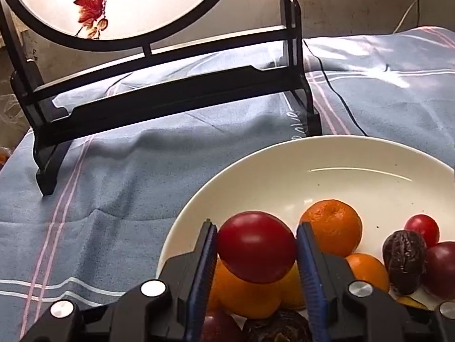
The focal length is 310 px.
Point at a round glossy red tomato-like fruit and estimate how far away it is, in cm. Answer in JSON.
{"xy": [255, 243], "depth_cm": 10.8}
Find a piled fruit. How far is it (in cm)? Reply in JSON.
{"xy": [255, 279], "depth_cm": 11.3}
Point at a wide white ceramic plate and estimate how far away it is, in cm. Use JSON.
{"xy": [387, 180], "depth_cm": 25.5}
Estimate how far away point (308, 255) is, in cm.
9.8
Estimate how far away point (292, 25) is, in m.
0.322
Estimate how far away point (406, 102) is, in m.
0.375
